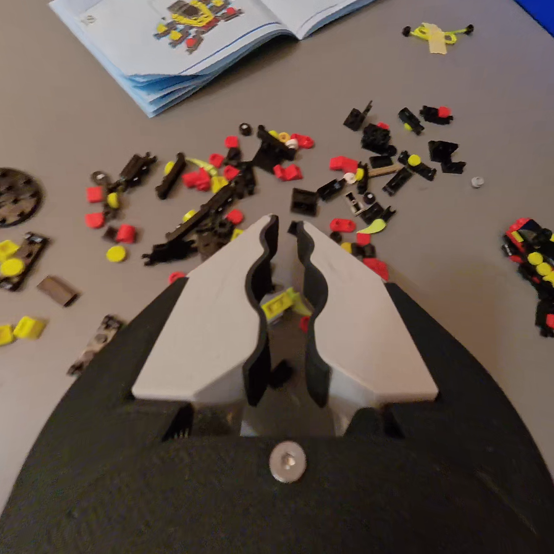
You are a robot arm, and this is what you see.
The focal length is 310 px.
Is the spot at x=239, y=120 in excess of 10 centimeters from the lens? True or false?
true
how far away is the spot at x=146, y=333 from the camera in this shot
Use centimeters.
approx. 8.1 centimeters
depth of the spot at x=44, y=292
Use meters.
approx. 0.151 meters
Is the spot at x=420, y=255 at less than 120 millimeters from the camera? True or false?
false
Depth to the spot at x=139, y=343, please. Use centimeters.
approx. 7.8 centimeters
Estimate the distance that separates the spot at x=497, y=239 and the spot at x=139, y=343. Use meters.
approx. 0.232 meters
